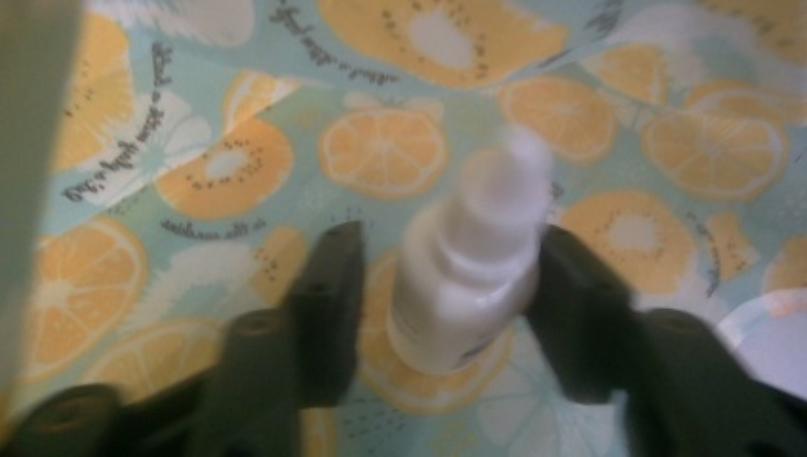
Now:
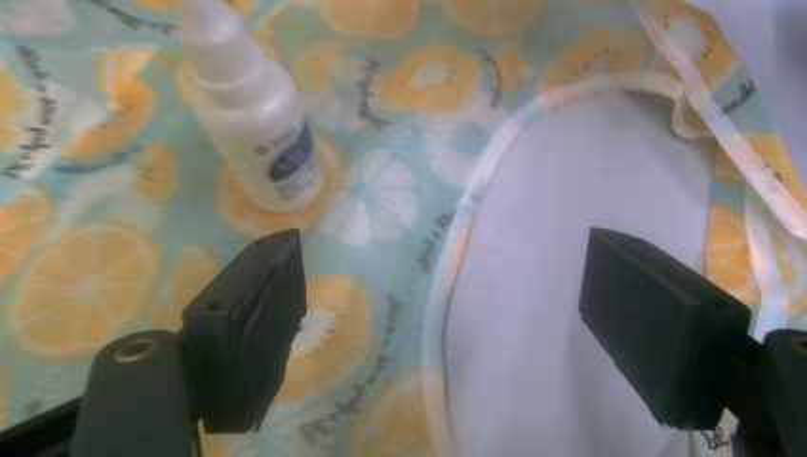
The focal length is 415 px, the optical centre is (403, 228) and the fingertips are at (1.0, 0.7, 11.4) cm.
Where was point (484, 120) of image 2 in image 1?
[697, 313]
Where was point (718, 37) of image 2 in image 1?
out of view
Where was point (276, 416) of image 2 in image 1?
out of view
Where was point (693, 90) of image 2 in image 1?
out of view
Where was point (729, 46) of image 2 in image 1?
out of view
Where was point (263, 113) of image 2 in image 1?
[483, 298]
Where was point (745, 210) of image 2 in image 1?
out of view
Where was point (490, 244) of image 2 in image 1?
out of view
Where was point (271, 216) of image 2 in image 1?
[411, 374]
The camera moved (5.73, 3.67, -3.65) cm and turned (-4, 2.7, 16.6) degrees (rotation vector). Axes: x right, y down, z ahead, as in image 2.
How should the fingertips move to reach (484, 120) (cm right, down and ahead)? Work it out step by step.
Match in image 1: (697, 313)
Lens distortion: small
Without the rotation = (697, 313) rotated by (4, -2.7, -16.6) degrees = (675, 200)
Parallax in x = 675 - 484 = 191 px
Pixels from centre = 675 - 403 = 272 px
Depth = (focal length * move right - pixels from centre * move ahead) / parallax = (415 * 5.73 - 272 * (-3.65)) / 191 = (2377.95 - (-992.8)) / 191 = 3370.75 / 191 = 17.6 cm
Right of the camera = (x - centre x) * depth / focal length = (484 - 403) * 17.6 / 415 = 3.4 cm
Down from the camera = (y - centre y) * depth / focal length = (120 - 228) * 17.6 / 415 = -4.6 cm
Offset = (right, down, depth) - fingertips = (3.4, -4.6, 17.6) - (1.0, 0.7, 11.4) = (2.4, -5.3, 6.2) cm
Between the fingers? no
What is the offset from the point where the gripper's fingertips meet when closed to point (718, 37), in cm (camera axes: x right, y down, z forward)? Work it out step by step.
Match in image 1: out of view, so can't triangulate
Estimated depth ≈ 15.6 cm
Right of the camera ≈ 12.0 cm
Down from the camera ≈ -7.3 cm
Offset = (right, down, depth) - fingertips = (12.0, -7.3, 15.6) - (1.0, 0.7, 11.4) = (11.0, -8.0, 4.2) cm
Between the fingers? no
